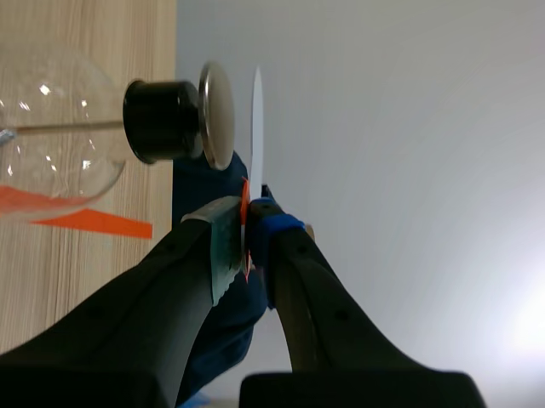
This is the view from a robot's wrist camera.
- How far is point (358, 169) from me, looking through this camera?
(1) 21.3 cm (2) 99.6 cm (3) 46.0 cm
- (2)
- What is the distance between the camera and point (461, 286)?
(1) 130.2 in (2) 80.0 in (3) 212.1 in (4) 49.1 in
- (4)
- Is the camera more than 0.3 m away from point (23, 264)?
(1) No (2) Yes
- (1)
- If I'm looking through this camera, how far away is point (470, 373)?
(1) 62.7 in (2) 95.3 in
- (1)
